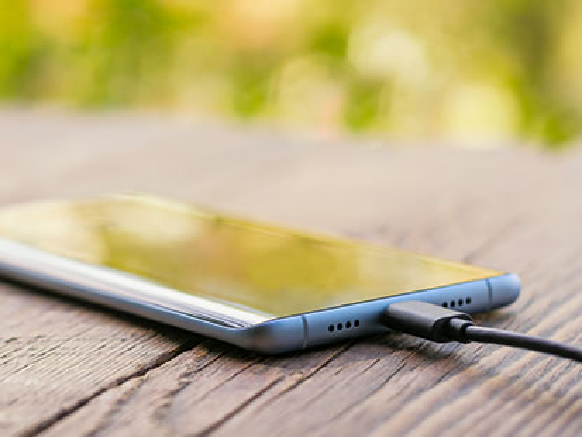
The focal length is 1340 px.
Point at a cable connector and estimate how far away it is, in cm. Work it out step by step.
Location: (426, 320)
Opposite edges: (384, 313), (472, 323)
Size in the image = √((472 − 384)² + (323 − 313)²) = 89 px
Physical size ≈ 2.1 cm
Distance = focal length × physical size ÷ size in the image = 1340 × 2.1 ÷ 89 = 31.6 cm
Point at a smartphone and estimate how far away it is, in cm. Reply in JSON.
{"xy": [209, 267], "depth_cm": 35.0}
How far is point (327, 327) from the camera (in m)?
0.310
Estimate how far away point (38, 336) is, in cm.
33.3
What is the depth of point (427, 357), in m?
0.308
